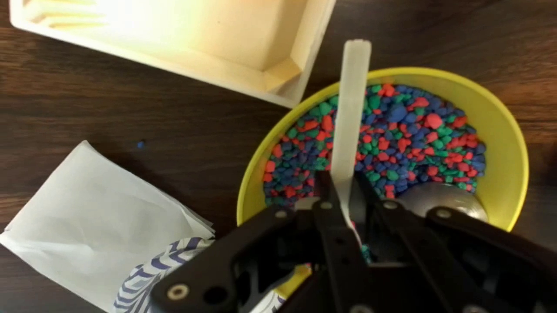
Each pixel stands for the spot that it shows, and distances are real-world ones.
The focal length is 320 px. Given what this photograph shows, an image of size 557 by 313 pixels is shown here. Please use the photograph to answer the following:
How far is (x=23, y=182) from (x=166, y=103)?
0.125 meters

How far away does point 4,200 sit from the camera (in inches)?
9.42

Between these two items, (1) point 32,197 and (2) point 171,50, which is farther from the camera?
(1) point 32,197

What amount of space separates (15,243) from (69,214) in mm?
48

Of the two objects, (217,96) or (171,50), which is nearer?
(171,50)

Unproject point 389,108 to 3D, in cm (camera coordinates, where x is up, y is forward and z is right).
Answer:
(2.9, 18.8, 6.4)

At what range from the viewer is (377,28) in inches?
8.21

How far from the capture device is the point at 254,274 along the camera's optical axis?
0.104 meters

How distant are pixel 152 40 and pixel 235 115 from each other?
7.0cm

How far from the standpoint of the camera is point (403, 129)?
0.199 meters

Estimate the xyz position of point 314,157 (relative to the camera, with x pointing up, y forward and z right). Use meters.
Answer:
(0.000, 0.217, 0.023)

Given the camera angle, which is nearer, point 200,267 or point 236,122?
point 200,267

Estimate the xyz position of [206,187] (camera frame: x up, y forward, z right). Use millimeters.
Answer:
(-23, 249, -58)

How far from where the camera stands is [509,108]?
0.242m

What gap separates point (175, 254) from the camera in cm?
22.3

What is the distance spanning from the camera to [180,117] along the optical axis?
0.223m

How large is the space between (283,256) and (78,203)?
0.184m

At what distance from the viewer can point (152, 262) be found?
227mm

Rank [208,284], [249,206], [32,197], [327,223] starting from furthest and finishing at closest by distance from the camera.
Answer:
[32,197]
[249,206]
[327,223]
[208,284]

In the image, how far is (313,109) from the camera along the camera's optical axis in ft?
0.604

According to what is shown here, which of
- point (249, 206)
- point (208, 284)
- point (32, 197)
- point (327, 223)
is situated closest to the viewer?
point (208, 284)

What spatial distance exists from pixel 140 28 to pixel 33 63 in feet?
0.237

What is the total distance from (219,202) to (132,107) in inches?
3.77
